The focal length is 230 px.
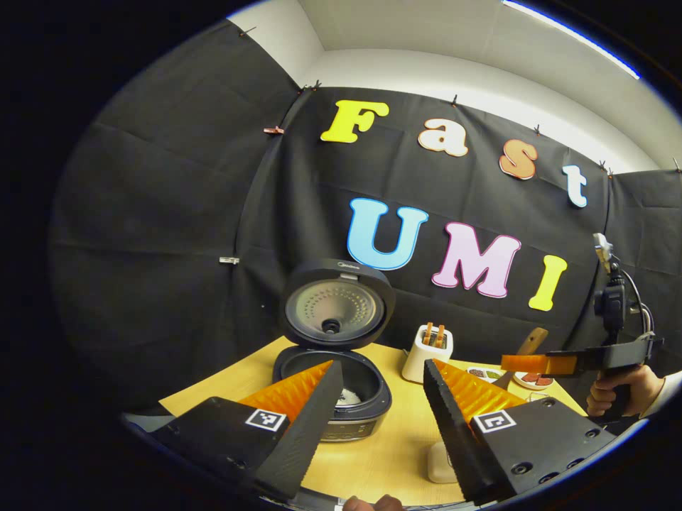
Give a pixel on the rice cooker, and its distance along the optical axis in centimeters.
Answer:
[364, 411], 30.6 centimeters

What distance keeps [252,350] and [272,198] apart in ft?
2.813

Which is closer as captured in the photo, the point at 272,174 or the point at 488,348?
the point at 488,348

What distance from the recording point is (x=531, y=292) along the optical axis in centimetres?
76.4

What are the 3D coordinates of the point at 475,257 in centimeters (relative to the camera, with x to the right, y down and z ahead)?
(55.5, 0.7, 84.1)

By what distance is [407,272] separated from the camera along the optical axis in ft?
3.023

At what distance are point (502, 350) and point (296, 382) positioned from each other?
111.6 centimetres

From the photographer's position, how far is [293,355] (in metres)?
0.450

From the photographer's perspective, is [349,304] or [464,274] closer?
[349,304]

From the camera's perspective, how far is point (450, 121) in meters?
0.854

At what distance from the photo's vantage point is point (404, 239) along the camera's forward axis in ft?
3.025

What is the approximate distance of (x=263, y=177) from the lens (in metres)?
1.032

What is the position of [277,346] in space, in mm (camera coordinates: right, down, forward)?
(-229, 340, 704)

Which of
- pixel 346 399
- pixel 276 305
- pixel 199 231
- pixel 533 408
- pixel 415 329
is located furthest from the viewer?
pixel 276 305

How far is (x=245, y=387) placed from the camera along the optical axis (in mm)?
443

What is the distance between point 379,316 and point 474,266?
60.8 centimetres

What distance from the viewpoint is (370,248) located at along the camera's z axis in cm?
95.8

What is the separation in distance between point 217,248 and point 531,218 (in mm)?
1405
